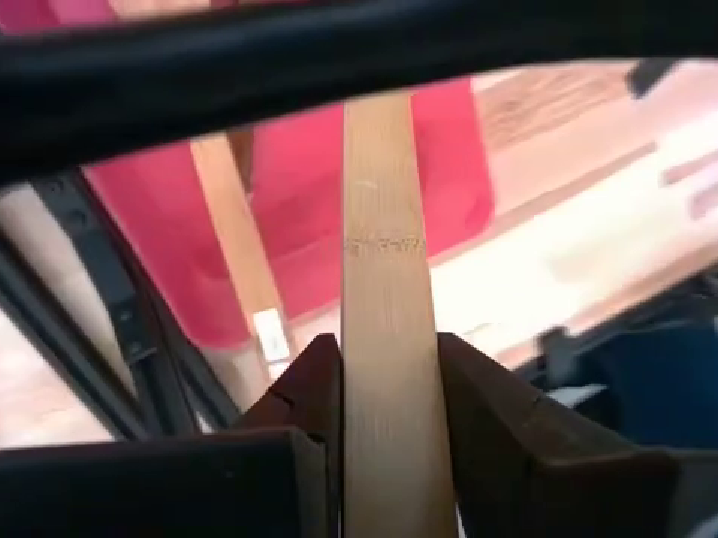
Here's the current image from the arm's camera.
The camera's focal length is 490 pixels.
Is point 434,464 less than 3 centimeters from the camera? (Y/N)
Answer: N
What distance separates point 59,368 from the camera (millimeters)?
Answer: 296 millimeters
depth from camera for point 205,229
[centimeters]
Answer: 30.3 centimeters
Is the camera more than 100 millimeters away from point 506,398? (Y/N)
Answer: N
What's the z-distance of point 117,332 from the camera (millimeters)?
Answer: 261 millimeters
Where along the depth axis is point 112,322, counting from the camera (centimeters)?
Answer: 26.3 centimeters
